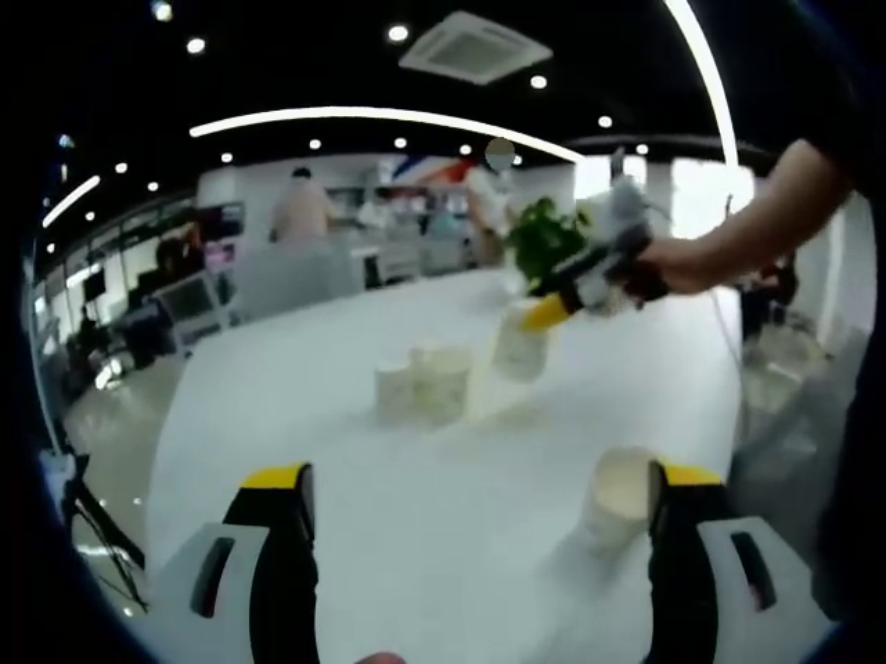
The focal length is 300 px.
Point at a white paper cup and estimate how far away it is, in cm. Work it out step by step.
Pixel: (395, 400)
Edge pixels: (375, 392), (413, 392)
Size in pixels = 413 - 375 = 38 px
Actual size ≈ 5.0 cm
Distance = focal length × actual size / size in pixels = 300 × 5.0 / 38 = 39.5 cm
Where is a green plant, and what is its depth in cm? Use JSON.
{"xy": [546, 235], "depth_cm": 74.1}
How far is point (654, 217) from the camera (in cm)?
430.0
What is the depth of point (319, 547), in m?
0.201
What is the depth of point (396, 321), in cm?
78.4
